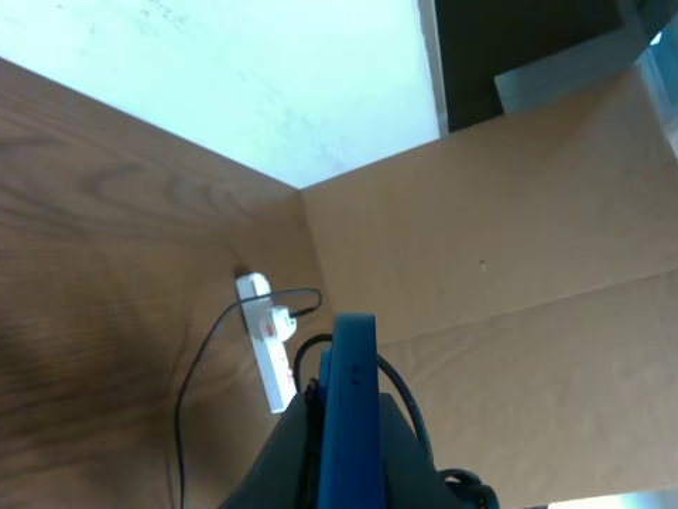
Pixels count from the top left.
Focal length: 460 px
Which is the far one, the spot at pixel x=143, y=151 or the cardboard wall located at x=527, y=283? the cardboard wall located at x=527, y=283
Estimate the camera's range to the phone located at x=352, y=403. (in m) ~0.077 metres
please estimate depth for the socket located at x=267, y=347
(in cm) ~67.7 centimetres
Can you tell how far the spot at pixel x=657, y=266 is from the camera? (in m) ~0.878 metres
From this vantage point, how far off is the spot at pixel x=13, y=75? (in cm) ~40.5 centimetres
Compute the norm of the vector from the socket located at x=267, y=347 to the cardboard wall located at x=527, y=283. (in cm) ~57.5 centimetres
